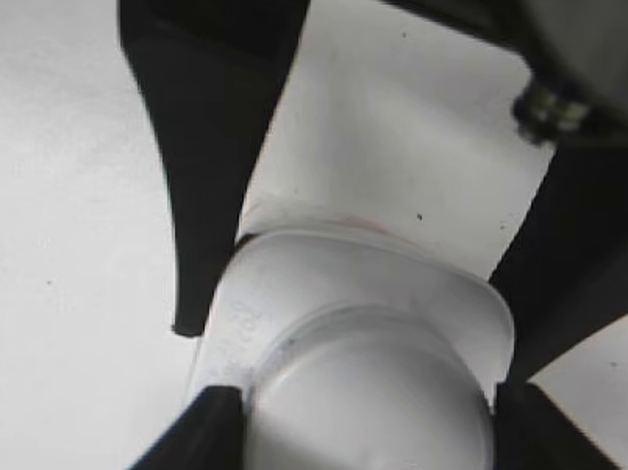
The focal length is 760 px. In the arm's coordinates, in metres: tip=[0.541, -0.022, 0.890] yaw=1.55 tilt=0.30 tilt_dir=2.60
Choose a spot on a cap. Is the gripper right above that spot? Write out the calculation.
Cap: pixel (367, 453)
Spot straight below the gripper: (371, 444)
Gap right in the picture ~ -0.001 m
Gap up in the picture ~ 0.000 m
Picture right, in the arm's axes = (cos(yaw), sin(yaw)) = (cos(1.55), sin(1.55)) = (0.021, 1.000)
Picture up, in the arm's axes = (-sin(yaw), cos(yaw)) = (-1.000, 0.021)
Move = gap right * picture right + gap up * picture up = -0.001 * (0.021, 1.000) + 0.000 * (-1.000, 0.021) = (0.000, -0.001) m
Target = tip + move = (0.541, -0.022) + (0.000, -0.001) = (0.541, -0.023) m
Distance to move = sqrt(0.000**2 + (-0.001)**2) = 0.001 m
Lined up (within 0.02 m)? 0.001 < 0.02, so yes
